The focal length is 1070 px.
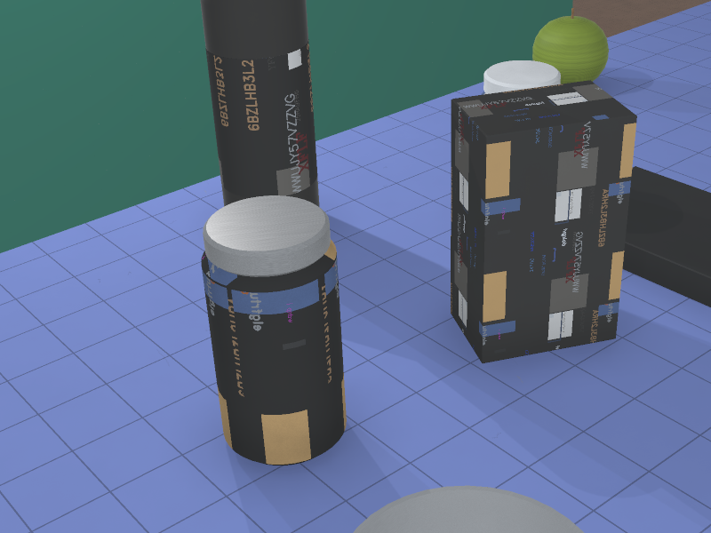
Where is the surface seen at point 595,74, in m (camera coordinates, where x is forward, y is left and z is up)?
(1.066, -0.240, 0.192)

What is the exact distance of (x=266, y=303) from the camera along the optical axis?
544 mm

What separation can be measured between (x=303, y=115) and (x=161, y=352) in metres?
0.21

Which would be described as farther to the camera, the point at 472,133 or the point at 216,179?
the point at 216,179

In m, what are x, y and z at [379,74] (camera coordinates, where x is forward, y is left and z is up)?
(1.462, -0.032, 0.263)

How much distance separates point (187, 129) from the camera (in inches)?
51.03

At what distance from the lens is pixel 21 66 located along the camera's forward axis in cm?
113.4

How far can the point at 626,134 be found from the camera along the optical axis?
62.6 cm

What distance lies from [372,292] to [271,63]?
178mm

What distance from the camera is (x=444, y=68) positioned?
1.54 metres

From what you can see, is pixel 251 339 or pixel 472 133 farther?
pixel 472 133

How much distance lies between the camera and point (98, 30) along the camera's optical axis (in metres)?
1.17

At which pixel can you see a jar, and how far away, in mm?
[275,328], 552 mm

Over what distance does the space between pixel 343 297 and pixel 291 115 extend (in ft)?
0.46

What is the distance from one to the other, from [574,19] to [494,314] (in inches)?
19.67

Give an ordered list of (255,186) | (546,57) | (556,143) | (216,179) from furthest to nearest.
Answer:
(546,57), (216,179), (255,186), (556,143)

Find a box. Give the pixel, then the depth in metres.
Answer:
(539,217), 0.639 metres

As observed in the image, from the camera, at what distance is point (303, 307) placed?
0.55 meters

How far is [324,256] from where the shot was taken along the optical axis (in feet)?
1.84
